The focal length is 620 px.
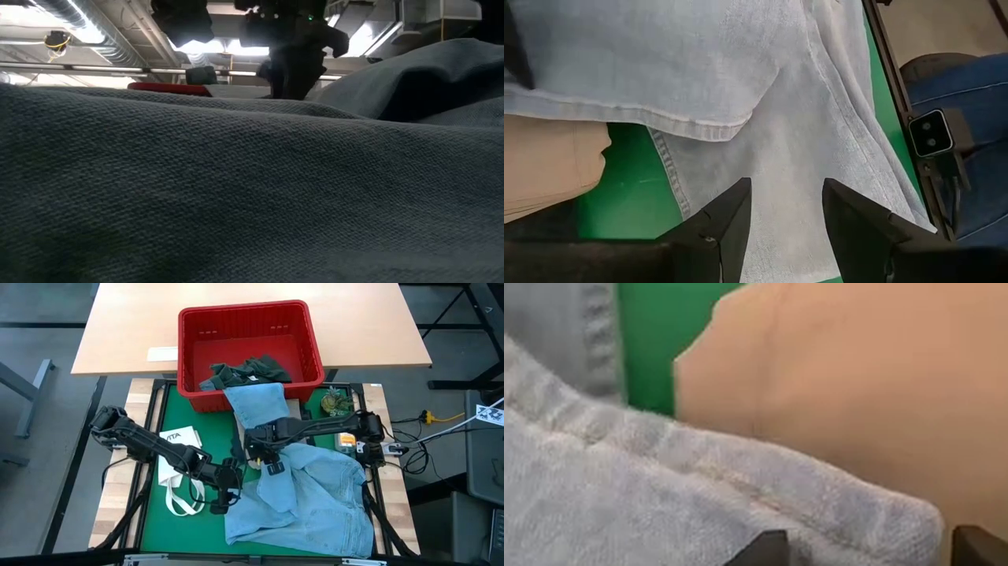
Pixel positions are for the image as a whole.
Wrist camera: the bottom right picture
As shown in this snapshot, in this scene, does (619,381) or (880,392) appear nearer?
(880,392)

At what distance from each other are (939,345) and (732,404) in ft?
0.150

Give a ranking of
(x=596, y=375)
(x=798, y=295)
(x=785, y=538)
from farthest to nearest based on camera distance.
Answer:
(x=596, y=375) > (x=798, y=295) > (x=785, y=538)

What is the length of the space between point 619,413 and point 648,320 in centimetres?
7.1

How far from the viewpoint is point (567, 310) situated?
188 millimetres

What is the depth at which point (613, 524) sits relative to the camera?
11.6cm

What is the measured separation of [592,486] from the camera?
0.396 feet

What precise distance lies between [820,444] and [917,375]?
0.079 feet

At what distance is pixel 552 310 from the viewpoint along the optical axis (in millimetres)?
187

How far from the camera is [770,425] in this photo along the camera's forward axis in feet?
0.433

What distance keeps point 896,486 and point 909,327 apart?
0.107ft

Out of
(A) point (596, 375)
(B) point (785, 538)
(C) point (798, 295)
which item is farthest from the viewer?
(A) point (596, 375)

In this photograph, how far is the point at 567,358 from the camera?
0.619ft

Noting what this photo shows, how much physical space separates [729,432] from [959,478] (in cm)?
4.9

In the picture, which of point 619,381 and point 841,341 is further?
point 619,381

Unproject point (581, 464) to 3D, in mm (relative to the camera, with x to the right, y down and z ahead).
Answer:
(-34, 8, 124)

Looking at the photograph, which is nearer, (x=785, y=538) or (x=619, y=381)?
(x=785, y=538)

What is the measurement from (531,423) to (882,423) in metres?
0.071

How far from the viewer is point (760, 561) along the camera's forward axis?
3.45 inches

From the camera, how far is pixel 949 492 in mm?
118

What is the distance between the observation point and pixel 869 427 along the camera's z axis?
12.4 cm

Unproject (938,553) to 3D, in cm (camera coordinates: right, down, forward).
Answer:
(3.3, 2.4, 11.0)

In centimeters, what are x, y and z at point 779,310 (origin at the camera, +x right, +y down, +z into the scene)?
(0.6, -2.4, 13.6)
